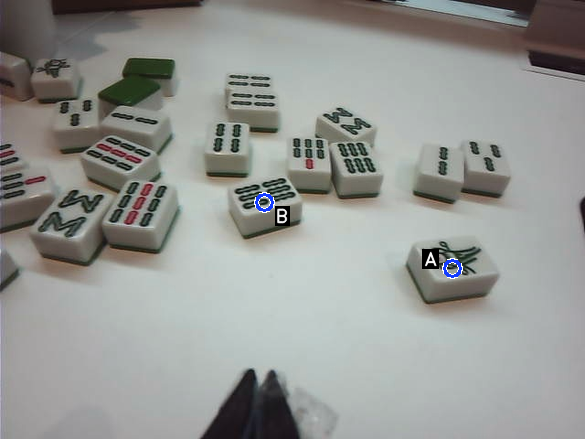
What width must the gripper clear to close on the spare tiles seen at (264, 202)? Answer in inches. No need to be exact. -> ~2 in
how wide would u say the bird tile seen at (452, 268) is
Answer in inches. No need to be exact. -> ~2 in
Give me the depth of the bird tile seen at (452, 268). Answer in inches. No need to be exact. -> ~10 in
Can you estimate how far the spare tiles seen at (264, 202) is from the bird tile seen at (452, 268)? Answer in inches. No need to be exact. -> ~5 in
